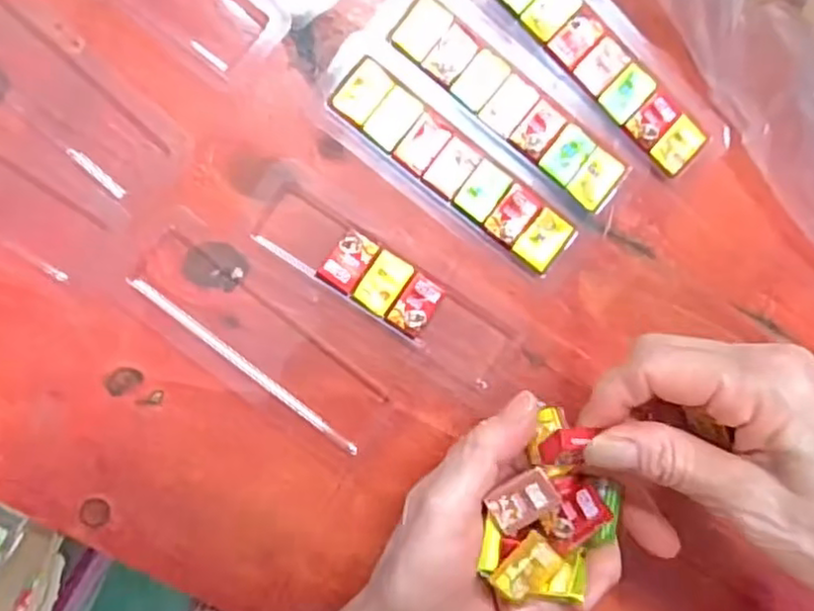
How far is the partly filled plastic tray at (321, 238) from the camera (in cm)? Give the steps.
Opposite edges: (264, 208), (502, 374)
Real size ≈ 12.8 cm
Apparent size = sqrt((502 - 264)^2 + (374 - 208)^2) = 290 px
Focal length ≈ 670 px
Distance from the camera = focal length * real size / apparent size = 670 * 12.8 / 290 = 29.6 cm
